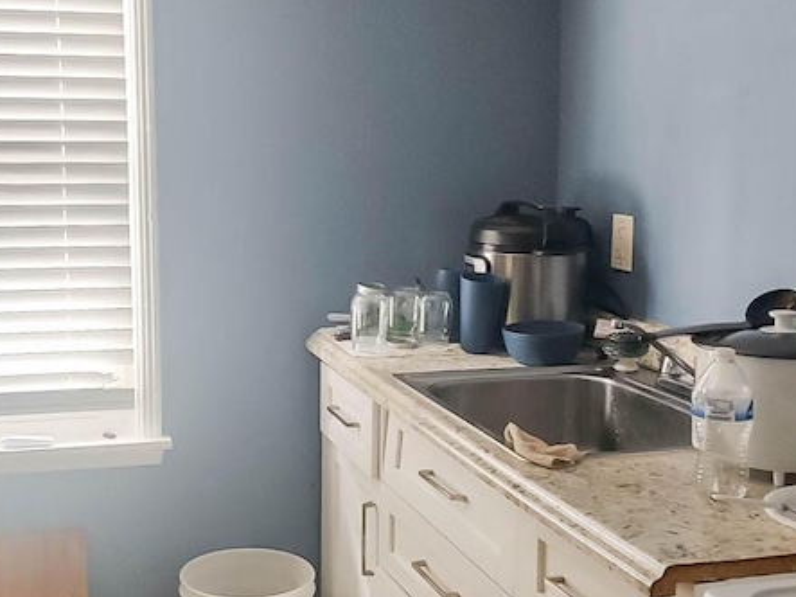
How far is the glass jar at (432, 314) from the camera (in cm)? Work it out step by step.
Edges: (436, 290), (433, 345)
Physical size ~ 12.2 cm
Size in the image = sqrt((436 - 433)**2 + (345 - 290)**2) = 55 px
Focal length ~ 1440 px
Depth = focal length * physical size / size in the image = 1440 * 12.2 / 55 = 319.4 cm
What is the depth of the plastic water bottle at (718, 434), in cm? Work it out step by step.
Edges: (720, 348), (720, 501)
Physical size ~ 21.5 cm
Size in the image = 501 - 348 = 153 px
Depth = focal length * physical size / size in the image = 1440 * 21.5 / 153 = 202.4 cm
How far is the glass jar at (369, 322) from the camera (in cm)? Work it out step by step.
Edges: (368, 285), (368, 352)
Physical size ~ 14.6 cm
Size in the image = 352 - 285 = 67 px
Depth = focal length * physical size / size in the image = 1440 * 14.6 / 67 = 313.8 cm
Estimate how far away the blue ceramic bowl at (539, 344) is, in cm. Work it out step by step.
Edges: (503, 343), (584, 343)
Physical size ~ 16.0 cm
Size in the image = 584 - 503 = 81 px
Depth = focal length * physical size / size in the image = 1440 * 16.0 / 81 = 284.4 cm
